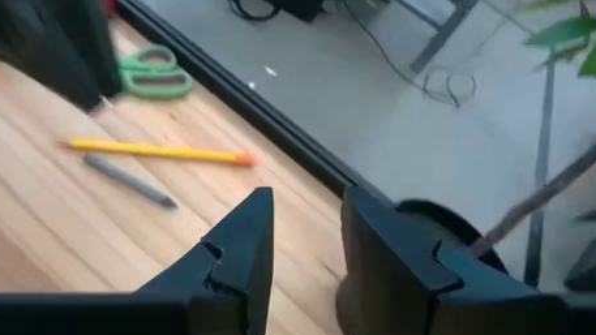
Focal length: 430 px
[request] One statement says the green-handled scissors is right of the image centre; another says it is left. Which should be rejected, the first or the second? Answer in JSON.
[reply] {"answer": "the first"}
[request] To centre the green-handled scissors in the photo, should the camera be panned left or right? Answer in JSON.
[reply] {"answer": "left"}
